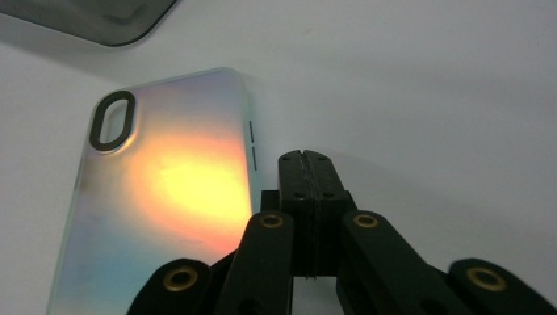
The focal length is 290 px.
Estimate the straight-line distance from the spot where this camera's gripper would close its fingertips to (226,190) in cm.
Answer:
3.1

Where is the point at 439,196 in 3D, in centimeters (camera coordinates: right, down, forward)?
(6.0, 1.5, 10.6)

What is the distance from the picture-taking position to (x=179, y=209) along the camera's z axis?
0.116 metres

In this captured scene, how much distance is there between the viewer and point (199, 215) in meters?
0.114

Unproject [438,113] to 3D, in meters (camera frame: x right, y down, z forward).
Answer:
(0.068, -0.019, 0.122)

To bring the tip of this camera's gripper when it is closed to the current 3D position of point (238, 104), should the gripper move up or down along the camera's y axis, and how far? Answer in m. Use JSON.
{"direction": "up", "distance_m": 0.032}

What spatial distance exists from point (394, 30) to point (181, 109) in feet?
0.376

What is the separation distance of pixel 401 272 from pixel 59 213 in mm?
136

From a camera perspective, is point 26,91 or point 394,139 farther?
point 26,91

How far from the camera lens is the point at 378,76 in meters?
0.134

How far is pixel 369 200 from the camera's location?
0.109 m

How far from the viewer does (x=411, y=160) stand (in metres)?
0.114

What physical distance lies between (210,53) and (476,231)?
14.5 centimetres

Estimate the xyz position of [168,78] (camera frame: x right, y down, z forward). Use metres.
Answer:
(-0.057, -0.042, 0.150)

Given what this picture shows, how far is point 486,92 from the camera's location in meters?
0.123

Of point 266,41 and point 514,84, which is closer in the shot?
point 514,84

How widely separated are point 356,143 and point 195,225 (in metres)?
0.074

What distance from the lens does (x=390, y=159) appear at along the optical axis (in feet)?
0.377

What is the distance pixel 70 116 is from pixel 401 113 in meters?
0.163

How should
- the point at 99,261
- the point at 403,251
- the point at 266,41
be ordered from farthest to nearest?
1. the point at 266,41
2. the point at 99,261
3. the point at 403,251

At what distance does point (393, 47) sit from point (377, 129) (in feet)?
0.159

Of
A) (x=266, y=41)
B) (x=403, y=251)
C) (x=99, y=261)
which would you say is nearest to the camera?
(x=403, y=251)

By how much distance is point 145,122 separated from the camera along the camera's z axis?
13.8 cm

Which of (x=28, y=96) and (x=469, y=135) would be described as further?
(x=28, y=96)

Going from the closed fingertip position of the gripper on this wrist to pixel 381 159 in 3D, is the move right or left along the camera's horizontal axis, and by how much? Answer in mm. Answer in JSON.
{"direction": "right", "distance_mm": 33}

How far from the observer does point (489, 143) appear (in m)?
0.113

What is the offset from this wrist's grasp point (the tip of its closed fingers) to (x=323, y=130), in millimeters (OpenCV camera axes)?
(11, -18, 12)
